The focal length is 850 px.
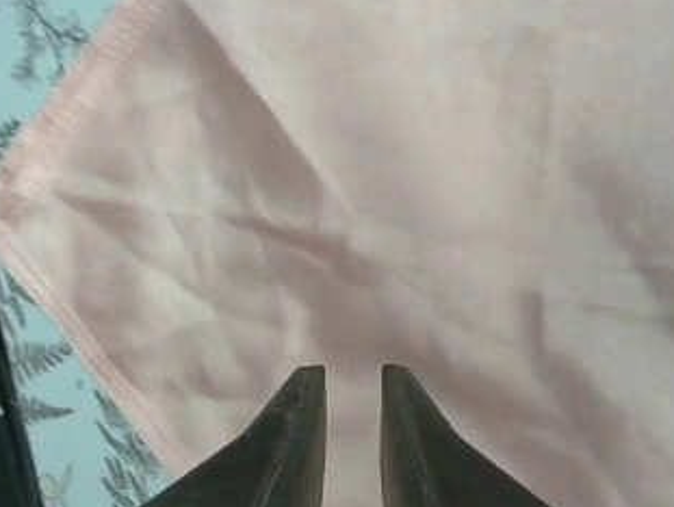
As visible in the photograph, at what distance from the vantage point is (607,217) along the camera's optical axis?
20.2 cm

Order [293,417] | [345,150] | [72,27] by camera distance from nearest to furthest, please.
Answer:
[293,417], [345,150], [72,27]

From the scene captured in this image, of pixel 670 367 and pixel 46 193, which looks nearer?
pixel 670 367

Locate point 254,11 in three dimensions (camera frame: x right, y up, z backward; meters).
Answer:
(-0.023, 0.066, -0.236)

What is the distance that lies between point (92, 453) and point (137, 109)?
0.371ft

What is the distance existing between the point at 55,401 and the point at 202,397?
6.0 centimetres

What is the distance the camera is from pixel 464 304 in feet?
0.718

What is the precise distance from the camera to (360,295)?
23.1cm

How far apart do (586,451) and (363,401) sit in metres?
0.061

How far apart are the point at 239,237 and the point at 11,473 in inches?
5.04

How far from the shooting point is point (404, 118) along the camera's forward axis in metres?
0.221

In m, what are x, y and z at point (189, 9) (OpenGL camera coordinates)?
(-0.042, 0.069, -0.245)

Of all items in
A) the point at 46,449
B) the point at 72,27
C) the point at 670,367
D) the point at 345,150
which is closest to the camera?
the point at 670,367

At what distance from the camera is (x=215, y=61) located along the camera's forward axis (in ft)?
0.798

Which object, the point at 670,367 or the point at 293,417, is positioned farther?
the point at 670,367

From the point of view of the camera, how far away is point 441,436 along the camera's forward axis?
0.106 m

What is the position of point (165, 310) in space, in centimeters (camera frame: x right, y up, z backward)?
(-5.2, -1.8, -25.9)

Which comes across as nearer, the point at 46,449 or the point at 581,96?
the point at 581,96

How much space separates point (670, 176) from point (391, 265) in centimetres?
7.3

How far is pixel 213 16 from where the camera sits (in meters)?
0.242

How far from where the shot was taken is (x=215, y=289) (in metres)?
0.251

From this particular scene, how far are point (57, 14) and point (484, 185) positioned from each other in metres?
0.146

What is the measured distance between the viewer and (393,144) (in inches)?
8.79
